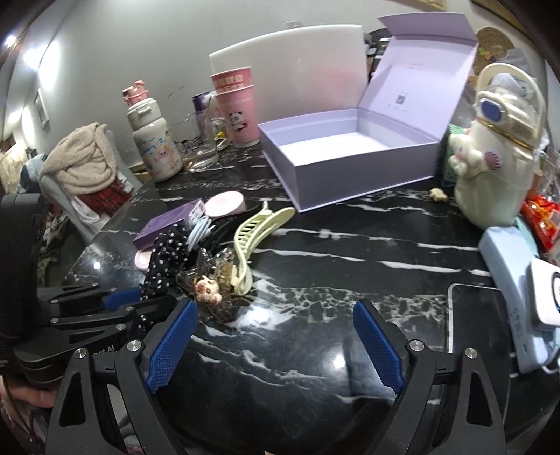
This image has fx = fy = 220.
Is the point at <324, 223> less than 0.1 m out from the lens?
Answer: No.
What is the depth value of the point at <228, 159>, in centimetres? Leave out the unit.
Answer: 40.8
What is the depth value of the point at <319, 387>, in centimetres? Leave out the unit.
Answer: 11.4
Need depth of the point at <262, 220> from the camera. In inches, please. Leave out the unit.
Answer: 8.5
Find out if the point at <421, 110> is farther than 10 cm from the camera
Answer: Yes.
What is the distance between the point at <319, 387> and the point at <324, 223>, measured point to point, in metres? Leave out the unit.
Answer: 0.160
